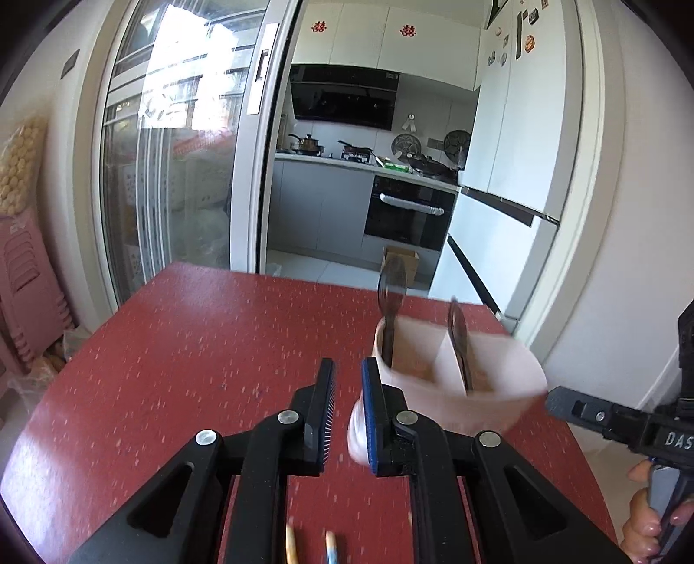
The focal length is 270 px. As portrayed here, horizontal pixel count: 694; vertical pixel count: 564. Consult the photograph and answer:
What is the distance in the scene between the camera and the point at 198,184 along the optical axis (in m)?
0.560

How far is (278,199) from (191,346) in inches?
71.27

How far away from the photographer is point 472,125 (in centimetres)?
182.4

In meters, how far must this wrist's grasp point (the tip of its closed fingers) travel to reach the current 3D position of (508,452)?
0.087

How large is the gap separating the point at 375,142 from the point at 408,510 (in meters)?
2.429

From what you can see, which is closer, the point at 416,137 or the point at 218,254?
the point at 218,254

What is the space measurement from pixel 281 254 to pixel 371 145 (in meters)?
1.226

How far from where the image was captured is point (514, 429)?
280 millimetres

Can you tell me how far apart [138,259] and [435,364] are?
96.5cm

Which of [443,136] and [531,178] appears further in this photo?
[443,136]

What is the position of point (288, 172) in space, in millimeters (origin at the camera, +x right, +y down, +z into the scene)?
(-456, -923, 1802)

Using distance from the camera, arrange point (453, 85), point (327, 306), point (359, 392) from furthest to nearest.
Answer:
1. point (453, 85)
2. point (327, 306)
3. point (359, 392)

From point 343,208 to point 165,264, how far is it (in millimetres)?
1453

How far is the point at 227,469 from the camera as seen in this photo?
62 millimetres

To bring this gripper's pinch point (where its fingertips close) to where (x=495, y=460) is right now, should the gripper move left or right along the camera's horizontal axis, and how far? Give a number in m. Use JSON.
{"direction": "right", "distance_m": 0.040}

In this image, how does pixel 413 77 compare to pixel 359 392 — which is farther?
pixel 413 77

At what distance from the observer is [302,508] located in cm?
18.0

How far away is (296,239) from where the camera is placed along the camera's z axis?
6.718 ft

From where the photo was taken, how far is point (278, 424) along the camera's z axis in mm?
74

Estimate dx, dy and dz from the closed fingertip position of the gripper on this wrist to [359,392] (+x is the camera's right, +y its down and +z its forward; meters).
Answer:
(0.012, 0.084, 0.189)

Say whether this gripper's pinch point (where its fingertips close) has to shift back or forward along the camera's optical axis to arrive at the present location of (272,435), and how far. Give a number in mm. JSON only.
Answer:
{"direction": "back", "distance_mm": 62}

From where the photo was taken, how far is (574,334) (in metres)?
0.443

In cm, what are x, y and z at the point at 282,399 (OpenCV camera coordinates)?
(-7.8, 11.9, 28.8)

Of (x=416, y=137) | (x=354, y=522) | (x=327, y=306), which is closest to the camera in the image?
(x=354, y=522)

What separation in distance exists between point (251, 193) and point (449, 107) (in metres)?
2.199

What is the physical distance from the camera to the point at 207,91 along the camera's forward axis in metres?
0.397

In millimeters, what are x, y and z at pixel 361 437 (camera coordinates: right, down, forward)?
(11, 133, 228)
